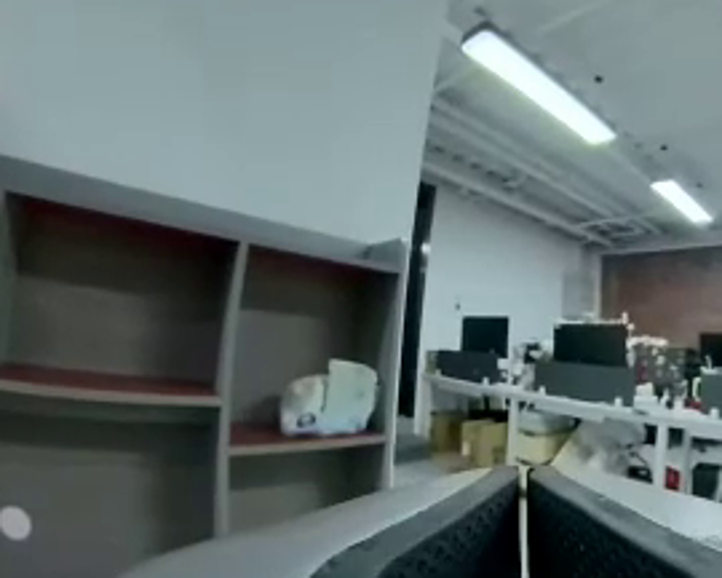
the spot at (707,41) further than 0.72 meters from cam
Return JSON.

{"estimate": true}

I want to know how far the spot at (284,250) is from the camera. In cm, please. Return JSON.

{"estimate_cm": 59.6}

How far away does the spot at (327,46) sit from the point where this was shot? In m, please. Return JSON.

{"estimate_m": 0.757}

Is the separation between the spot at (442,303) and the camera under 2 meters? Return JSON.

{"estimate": false}

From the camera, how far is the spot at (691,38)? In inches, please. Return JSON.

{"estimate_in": 58.0}

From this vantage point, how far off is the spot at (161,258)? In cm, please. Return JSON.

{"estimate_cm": 63.6}

